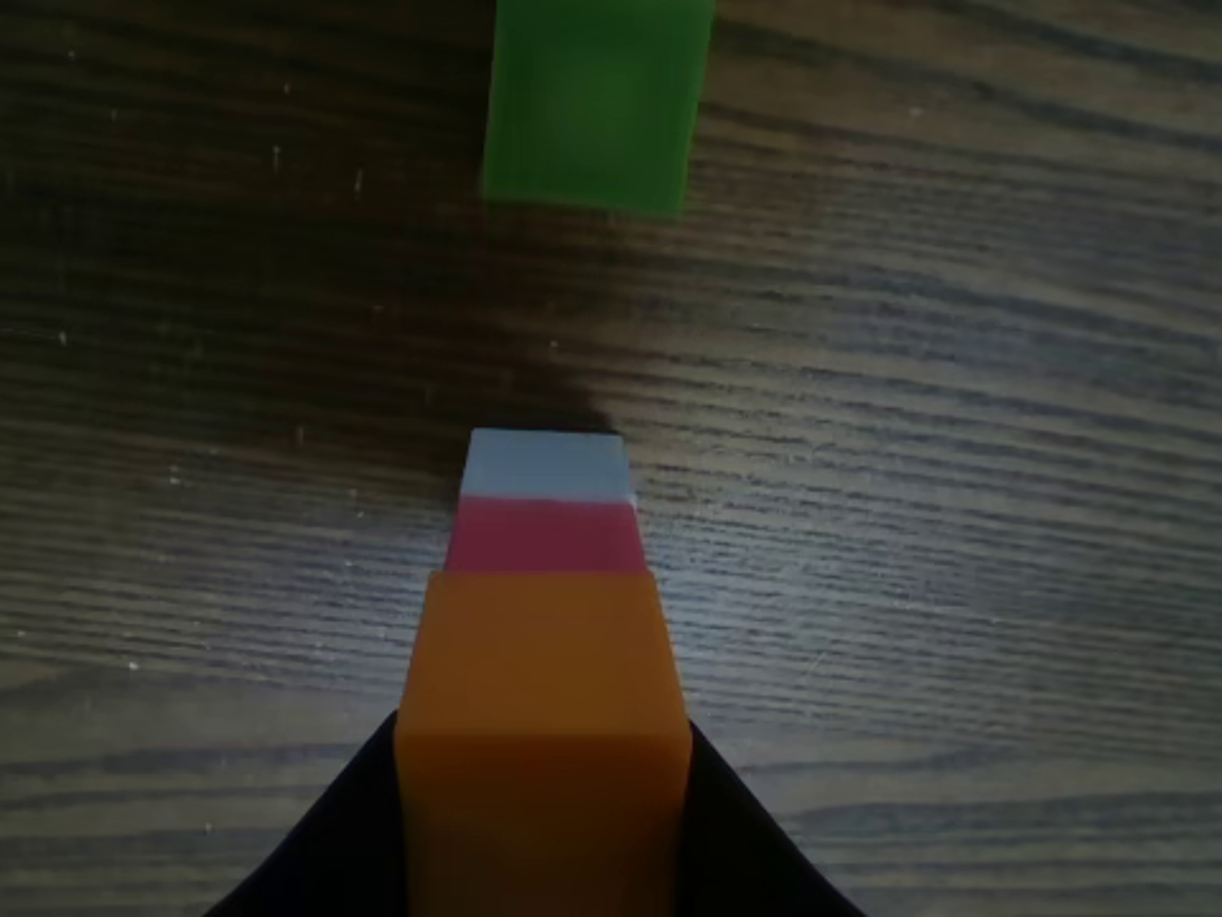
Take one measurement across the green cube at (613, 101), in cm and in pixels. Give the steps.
Real size ≈ 2.6 cm
Edges: (489, 91), (697, 109)
Size in the image = √((697 - 489)² + (109 - 91)²) = 209 px
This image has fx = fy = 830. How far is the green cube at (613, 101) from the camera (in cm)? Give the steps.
Distance = focal length · real size / size in the image = 830 · 2.6 / 209 = 10.3 cm
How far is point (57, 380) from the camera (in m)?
0.139
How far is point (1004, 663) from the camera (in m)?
0.162
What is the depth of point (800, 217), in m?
0.131
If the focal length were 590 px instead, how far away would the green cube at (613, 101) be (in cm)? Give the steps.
Distance = focal length · real size / size in the image = 590 · 2.6 / 209 = 7.3 cm
